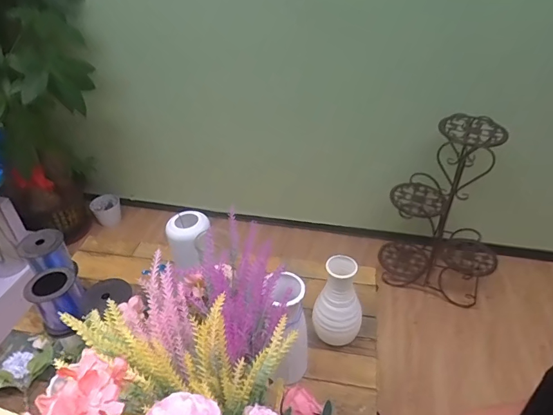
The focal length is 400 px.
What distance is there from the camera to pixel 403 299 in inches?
74.90

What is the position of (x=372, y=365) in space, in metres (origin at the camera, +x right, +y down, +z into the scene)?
(0.196, 0.323, 0.825)

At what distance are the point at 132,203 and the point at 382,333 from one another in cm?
165.2

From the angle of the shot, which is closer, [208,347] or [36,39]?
[208,347]

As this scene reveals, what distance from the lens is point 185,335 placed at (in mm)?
454

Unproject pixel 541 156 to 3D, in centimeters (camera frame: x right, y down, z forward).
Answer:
(92.0, -17.6, 140.5)

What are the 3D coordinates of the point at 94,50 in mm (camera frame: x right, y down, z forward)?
(-779, -672, 1734)

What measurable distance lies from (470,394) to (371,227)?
0.93 metres

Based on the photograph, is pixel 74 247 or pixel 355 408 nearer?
pixel 355 408

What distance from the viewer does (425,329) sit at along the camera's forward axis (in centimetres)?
174.9

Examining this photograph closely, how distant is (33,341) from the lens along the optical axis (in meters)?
0.87

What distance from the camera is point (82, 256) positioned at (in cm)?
109.8

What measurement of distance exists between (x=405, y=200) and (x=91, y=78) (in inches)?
60.55

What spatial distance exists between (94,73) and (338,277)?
5.249ft

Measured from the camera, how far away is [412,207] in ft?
5.47

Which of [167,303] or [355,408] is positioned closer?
[167,303]

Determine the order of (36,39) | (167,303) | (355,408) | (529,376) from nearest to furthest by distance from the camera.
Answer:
(167,303) → (355,408) → (529,376) → (36,39)

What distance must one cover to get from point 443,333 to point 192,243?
1.34 metres

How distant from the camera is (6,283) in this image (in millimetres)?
1818

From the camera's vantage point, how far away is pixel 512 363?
1.56 meters

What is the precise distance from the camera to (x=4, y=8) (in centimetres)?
160.9

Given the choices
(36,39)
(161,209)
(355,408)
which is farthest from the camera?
(161,209)

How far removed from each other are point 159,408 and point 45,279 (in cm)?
57.2
